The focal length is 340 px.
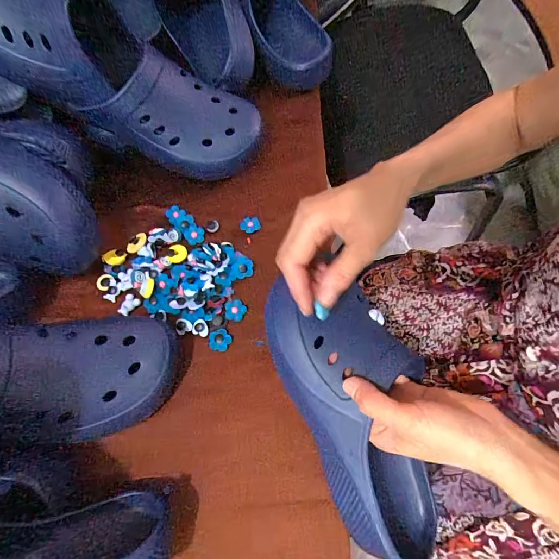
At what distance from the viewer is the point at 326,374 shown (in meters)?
0.28

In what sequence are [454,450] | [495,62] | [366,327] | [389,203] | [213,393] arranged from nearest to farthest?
[454,450], [389,203], [366,327], [213,393], [495,62]

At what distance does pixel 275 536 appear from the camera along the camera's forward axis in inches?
12.49

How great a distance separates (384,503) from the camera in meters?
0.29

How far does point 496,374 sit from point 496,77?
68.75 inches

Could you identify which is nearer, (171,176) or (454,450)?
(454,450)

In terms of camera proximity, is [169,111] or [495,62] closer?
[169,111]

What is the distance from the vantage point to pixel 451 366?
0.40 meters

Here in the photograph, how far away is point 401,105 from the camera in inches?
39.69

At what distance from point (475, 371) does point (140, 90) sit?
481 mm

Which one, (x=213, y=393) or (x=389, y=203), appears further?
(x=213, y=393)

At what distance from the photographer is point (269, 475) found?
0.34 meters

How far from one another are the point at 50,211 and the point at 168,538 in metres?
0.35

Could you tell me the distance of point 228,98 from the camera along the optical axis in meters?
0.44

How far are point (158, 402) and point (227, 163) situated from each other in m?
0.30

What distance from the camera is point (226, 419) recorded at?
36.6 centimetres

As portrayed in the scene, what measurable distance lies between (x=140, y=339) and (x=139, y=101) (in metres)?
0.26

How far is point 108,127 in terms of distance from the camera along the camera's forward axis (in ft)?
1.33

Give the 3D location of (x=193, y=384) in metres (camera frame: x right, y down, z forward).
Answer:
(-0.094, 0.115, 0.377)

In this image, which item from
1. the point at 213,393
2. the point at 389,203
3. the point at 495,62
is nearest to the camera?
the point at 389,203

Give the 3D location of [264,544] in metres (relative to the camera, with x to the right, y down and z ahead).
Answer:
(-0.014, 0.247, 0.316)

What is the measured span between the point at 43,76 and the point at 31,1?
6.2cm

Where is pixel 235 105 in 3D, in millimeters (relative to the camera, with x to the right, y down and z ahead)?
(-56, -220, 443)
